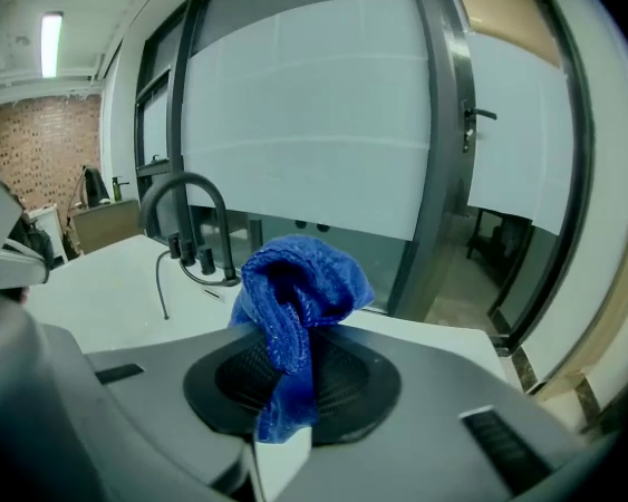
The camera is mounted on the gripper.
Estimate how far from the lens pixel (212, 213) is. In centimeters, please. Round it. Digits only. 104
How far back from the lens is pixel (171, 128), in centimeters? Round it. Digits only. 75
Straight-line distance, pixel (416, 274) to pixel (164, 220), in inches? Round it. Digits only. 90
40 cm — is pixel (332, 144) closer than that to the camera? No.
